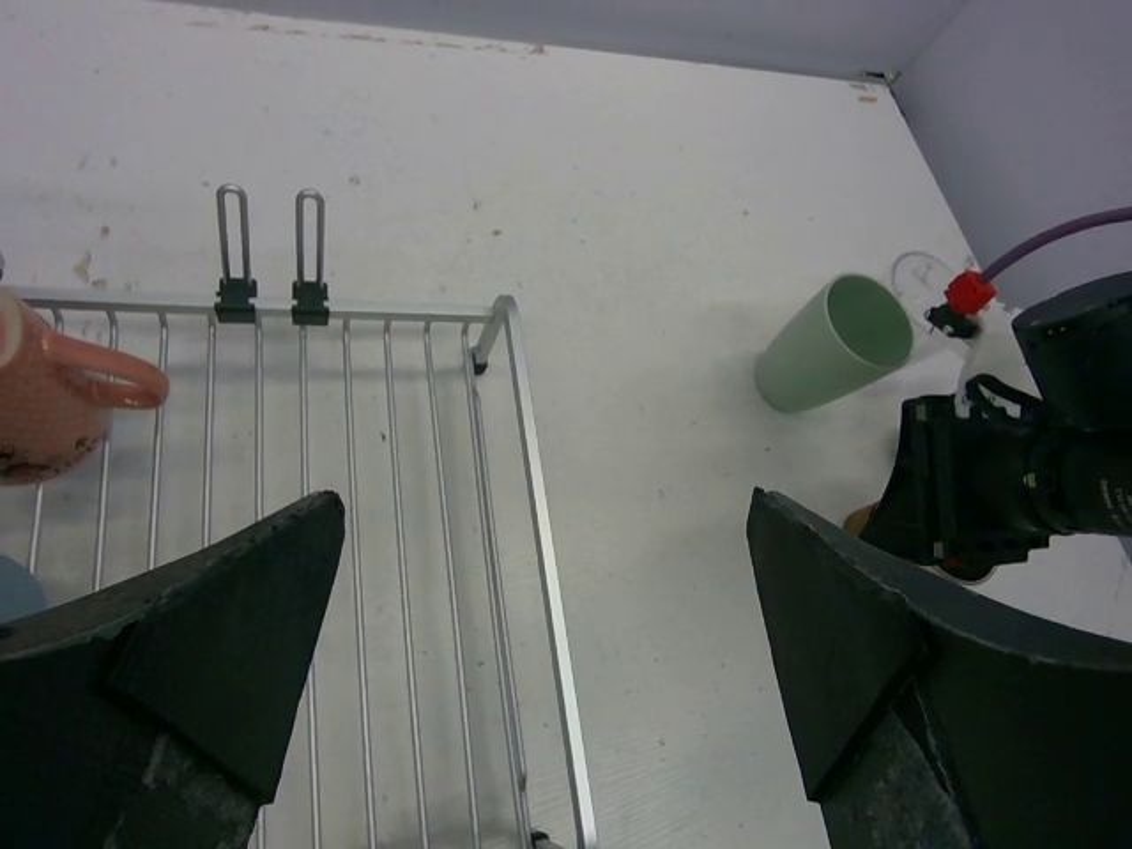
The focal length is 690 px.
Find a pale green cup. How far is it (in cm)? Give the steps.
Pixel: (832, 345)
Edge pixels: (755, 384), (900, 305)
Size in the image = sqrt((900 - 755)^2 + (384 - 305)^2) = 165 px
Actual size ≈ 11.9 cm
Distance from the camera = focal length * actual size / size in the image = 690 * 11.9 / 165 = 49.8 cm
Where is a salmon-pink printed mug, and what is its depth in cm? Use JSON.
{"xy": [57, 405], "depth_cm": 29.1}
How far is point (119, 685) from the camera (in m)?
0.08
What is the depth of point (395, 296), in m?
0.48
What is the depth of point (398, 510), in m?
0.42
